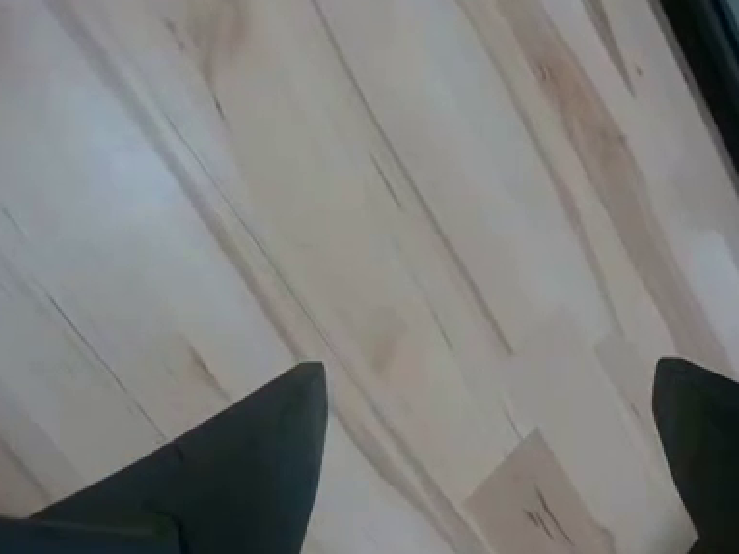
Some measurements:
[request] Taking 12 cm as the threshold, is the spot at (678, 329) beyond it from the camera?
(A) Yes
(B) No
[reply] (A)
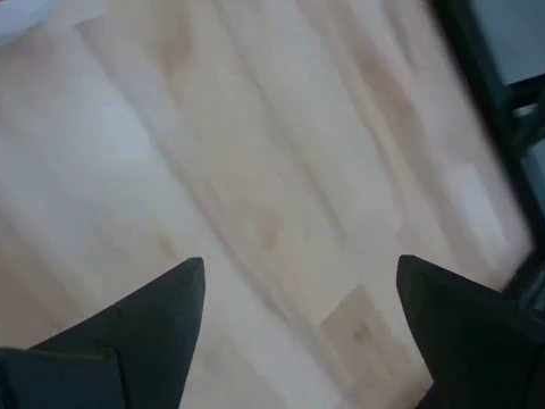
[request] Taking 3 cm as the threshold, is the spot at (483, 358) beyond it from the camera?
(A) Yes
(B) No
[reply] (A)
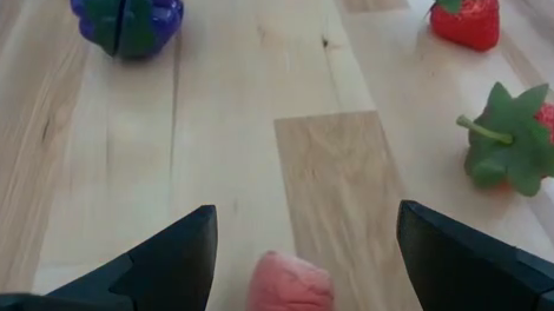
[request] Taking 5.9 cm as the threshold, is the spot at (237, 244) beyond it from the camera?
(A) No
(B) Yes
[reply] (B)
